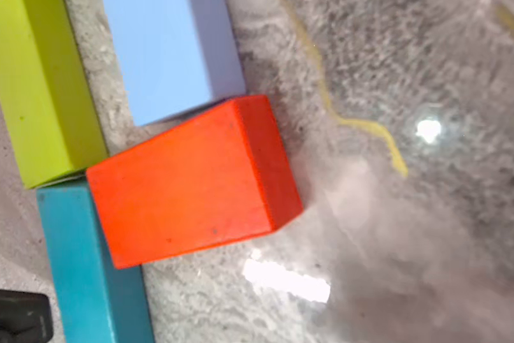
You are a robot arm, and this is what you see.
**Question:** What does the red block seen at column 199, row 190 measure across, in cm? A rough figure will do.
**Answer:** Roughly 3 cm

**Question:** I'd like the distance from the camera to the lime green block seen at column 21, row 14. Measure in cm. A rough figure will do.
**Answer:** Roughly 13 cm

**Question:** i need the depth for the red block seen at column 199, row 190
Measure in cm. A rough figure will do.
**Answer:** Roughly 10 cm

